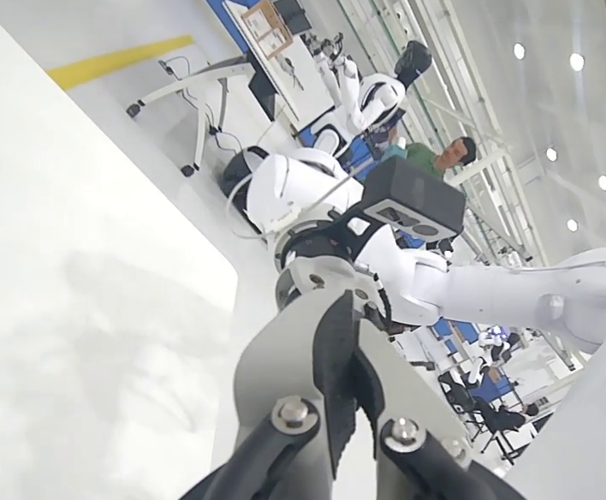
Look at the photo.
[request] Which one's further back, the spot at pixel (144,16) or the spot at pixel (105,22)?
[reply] The spot at pixel (144,16).
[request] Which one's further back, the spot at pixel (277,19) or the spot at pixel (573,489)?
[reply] The spot at pixel (277,19).
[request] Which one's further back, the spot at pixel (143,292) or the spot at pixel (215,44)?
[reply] The spot at pixel (215,44).
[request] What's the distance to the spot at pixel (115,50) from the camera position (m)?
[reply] 2.70 m.
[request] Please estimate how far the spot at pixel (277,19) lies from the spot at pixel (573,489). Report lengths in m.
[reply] 2.42 m.
